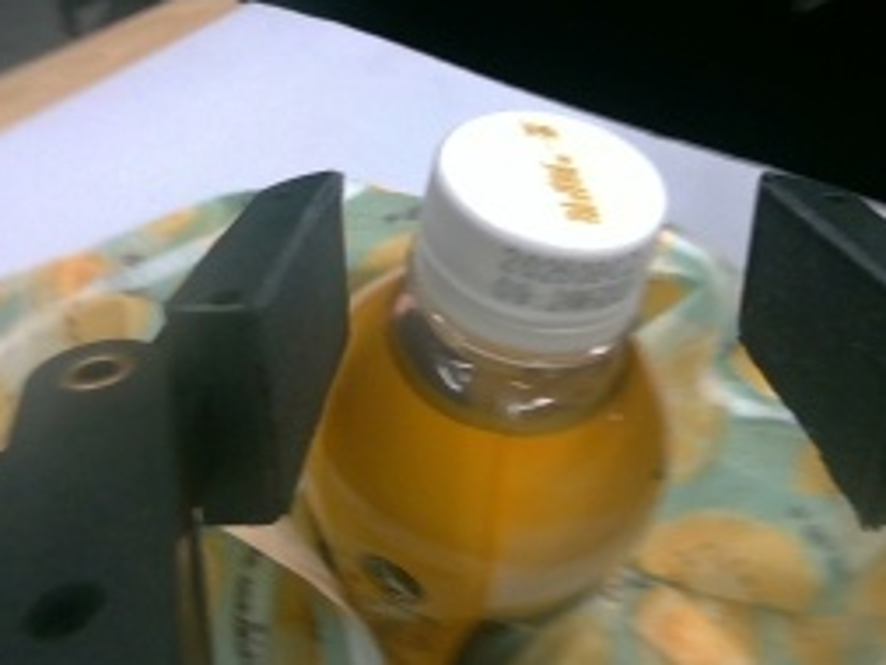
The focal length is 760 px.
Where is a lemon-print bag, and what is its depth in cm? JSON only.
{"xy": [758, 586], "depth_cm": 19.9}
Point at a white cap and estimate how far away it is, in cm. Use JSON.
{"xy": [544, 197], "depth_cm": 9.2}
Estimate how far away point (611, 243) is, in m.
0.088
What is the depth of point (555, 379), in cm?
10.0
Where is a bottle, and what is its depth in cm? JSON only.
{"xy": [485, 481], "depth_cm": 10.2}
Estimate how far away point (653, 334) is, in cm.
21.1
